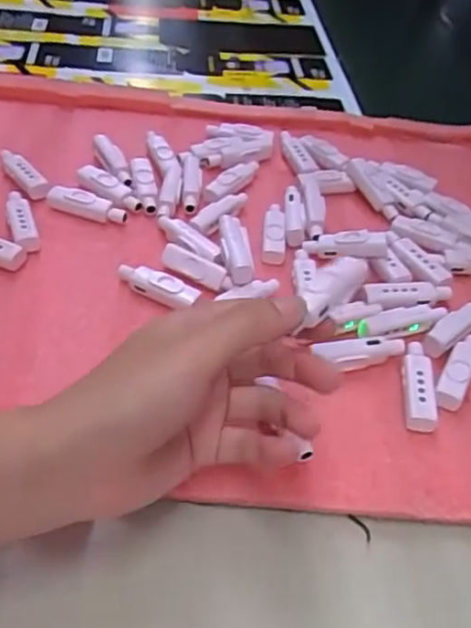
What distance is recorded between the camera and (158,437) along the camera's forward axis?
0.835 ft

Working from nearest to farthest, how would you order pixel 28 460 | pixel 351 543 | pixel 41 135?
pixel 28 460 < pixel 351 543 < pixel 41 135

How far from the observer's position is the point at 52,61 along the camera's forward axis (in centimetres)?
63.1

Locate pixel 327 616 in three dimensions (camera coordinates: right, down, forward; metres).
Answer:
(0.041, 0.136, 0.292)

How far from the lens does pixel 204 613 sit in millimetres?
289

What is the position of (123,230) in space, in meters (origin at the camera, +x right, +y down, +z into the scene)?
(-0.077, -0.057, 0.448)

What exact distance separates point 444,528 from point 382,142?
36.7 centimetres

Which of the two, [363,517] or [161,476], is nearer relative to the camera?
[161,476]

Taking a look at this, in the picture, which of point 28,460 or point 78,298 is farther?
point 78,298

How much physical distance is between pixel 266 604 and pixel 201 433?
8.3 centimetres

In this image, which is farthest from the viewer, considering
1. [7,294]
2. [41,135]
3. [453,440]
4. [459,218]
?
[41,135]

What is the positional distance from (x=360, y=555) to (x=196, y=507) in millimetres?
81

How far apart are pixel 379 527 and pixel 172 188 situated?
265mm

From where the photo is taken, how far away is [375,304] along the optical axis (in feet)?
1.303

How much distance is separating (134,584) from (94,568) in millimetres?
19

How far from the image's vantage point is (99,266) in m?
0.418

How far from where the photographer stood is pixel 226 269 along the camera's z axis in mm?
403

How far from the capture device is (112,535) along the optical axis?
30.1cm

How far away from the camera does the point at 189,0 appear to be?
0.777 m

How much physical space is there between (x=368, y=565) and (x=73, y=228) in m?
0.282

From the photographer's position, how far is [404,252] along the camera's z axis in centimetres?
44.1

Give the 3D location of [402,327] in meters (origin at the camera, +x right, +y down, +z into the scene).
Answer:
(0.100, 0.008, 0.389)

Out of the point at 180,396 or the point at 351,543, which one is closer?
the point at 180,396
